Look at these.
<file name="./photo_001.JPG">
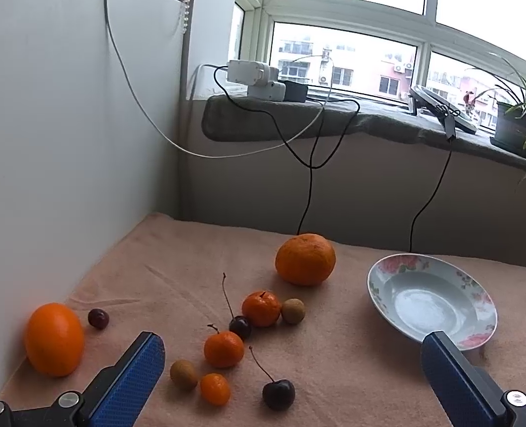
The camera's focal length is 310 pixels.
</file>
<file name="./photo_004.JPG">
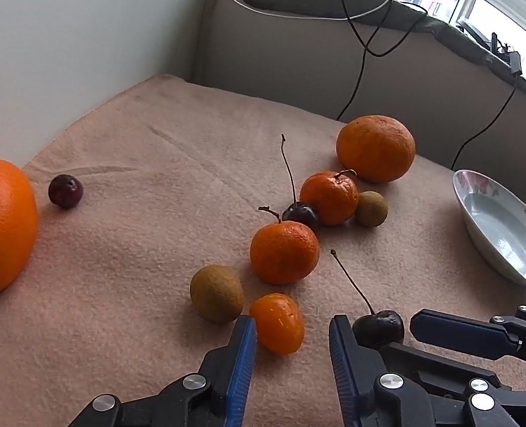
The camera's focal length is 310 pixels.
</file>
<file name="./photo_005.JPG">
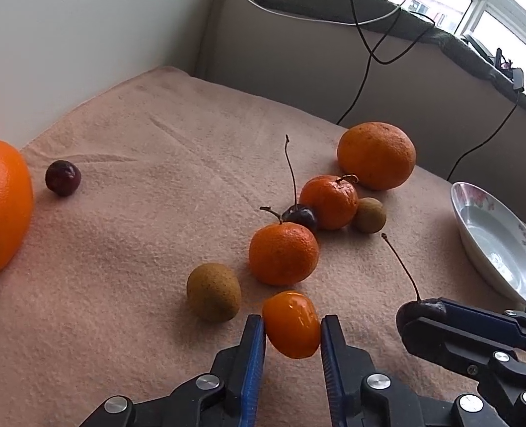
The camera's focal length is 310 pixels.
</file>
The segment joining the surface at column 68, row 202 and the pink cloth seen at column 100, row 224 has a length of 3cm.
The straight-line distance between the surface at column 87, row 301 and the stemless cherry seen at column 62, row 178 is 8cm.
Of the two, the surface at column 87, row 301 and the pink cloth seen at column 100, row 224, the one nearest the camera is the surface at column 87, row 301.
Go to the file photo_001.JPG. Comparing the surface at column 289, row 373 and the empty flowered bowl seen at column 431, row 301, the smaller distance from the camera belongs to the surface at column 289, row 373.
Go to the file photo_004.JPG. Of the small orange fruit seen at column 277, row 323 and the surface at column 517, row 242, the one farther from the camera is the surface at column 517, row 242.
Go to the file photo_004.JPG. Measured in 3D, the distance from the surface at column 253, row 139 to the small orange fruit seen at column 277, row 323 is 19cm.
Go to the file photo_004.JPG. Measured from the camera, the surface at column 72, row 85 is 21cm away.
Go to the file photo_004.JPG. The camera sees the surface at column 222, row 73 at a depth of 48cm.
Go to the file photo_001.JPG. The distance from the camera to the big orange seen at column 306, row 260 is 35cm.
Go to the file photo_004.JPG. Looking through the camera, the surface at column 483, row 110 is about 42cm away.
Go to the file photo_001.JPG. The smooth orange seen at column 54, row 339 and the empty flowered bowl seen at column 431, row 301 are 43cm apart.
